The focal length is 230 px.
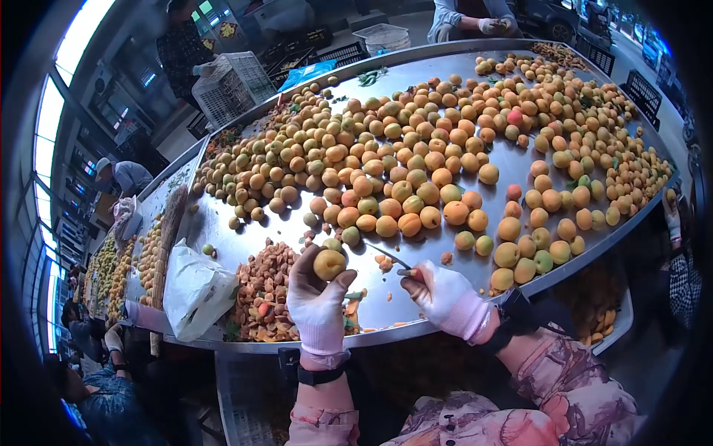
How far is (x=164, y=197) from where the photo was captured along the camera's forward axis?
1049 millimetres

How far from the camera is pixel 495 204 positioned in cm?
47.4

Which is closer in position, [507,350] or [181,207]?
[507,350]

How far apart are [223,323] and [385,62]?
122.8 centimetres

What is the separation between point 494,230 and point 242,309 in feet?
2.023

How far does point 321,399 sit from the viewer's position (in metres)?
0.245

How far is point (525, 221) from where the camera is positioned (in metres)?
0.425

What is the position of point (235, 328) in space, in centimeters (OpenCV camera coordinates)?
(-31.4, 27.5, 46.4)

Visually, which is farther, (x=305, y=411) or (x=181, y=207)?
(x=181, y=207)

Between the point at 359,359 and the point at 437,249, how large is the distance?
12.51 inches

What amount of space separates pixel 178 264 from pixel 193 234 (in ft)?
1.045

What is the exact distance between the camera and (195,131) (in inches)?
85.03

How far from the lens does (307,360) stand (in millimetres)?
268

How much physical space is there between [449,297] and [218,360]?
0.811 meters

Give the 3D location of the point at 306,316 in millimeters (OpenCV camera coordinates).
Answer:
(-71, 126, 272)

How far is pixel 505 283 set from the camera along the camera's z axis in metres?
0.360

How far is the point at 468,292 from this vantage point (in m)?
0.275

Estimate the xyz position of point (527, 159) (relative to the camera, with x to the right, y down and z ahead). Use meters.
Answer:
(0.481, -0.174, 0.513)

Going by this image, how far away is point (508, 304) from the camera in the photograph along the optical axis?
23.0 cm

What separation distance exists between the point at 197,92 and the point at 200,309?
1.290 m
